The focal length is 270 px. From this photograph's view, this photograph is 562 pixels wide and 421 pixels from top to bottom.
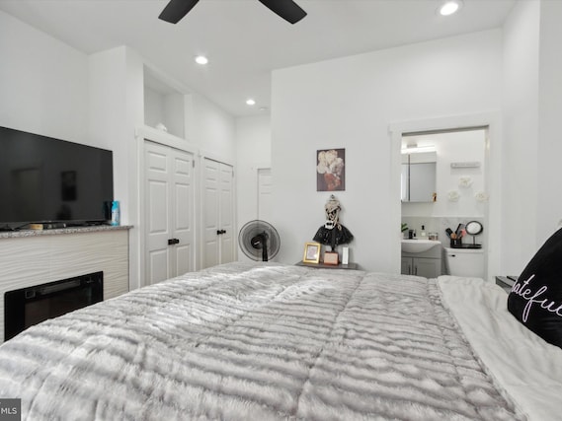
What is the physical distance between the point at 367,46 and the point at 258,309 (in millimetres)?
2787

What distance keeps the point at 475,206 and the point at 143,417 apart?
4.25 m

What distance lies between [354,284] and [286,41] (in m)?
2.35

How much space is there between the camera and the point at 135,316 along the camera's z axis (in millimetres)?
918

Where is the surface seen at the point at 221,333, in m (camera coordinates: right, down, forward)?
(-0.19, 0.39, 0.85)

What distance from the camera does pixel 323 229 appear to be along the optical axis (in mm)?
2899

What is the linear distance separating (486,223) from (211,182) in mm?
3272

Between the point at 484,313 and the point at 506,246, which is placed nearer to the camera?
the point at 484,313

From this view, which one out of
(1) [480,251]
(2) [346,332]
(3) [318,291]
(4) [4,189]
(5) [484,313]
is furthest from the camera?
(1) [480,251]

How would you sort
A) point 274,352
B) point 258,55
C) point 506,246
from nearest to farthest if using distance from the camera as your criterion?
point 274,352 → point 506,246 → point 258,55

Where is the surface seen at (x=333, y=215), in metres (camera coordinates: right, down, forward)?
(0.54, 0.05, 2.88)

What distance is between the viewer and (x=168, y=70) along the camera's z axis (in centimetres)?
311

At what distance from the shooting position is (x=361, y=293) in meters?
1.31

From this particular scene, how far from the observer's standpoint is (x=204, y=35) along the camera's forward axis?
2498 millimetres

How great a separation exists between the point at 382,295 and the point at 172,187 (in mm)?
2739

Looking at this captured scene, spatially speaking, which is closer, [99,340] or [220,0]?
[99,340]

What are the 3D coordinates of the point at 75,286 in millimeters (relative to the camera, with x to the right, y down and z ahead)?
(-1754, 650, 2254)

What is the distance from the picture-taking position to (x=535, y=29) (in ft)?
6.09

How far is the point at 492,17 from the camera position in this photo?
2.35 metres

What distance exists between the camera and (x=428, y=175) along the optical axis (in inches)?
151

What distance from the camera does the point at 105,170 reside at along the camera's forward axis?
2655 millimetres

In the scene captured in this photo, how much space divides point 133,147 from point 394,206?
8.81 feet

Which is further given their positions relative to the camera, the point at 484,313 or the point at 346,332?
the point at 484,313
